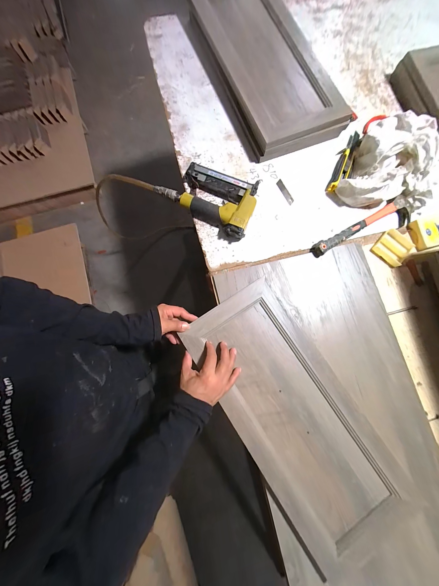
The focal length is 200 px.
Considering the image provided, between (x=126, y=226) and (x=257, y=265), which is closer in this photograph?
(x=257, y=265)

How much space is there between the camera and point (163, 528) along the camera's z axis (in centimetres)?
94.2

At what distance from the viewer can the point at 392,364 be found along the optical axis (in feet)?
1.405

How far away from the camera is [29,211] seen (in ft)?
4.003

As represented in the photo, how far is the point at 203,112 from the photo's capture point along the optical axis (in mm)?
538

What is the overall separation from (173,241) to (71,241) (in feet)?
1.897

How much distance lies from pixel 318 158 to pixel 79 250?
1263 mm

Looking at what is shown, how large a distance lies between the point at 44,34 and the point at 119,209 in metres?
1.088

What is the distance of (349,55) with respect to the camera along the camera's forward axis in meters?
0.585

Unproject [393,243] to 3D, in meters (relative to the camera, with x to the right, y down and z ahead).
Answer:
(0.421, -0.119, 0.472)

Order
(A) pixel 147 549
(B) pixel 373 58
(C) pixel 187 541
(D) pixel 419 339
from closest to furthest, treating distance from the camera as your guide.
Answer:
1. (D) pixel 419 339
2. (B) pixel 373 58
3. (A) pixel 147 549
4. (C) pixel 187 541

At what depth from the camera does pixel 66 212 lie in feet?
4.254

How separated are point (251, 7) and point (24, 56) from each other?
1319mm

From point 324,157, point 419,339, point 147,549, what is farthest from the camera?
point 147,549

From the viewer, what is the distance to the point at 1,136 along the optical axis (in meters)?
1.074

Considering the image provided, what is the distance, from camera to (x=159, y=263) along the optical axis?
1.325m

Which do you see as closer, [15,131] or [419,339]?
[419,339]

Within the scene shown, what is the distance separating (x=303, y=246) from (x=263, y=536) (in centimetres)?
150.5

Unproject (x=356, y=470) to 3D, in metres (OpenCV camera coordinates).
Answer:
(0.272, 0.352, 0.388)

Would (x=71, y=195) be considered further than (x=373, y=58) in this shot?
Yes

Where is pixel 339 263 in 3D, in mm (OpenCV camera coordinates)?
(286, -70, 467)

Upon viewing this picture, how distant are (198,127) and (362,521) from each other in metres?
0.947

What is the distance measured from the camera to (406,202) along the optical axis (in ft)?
1.578
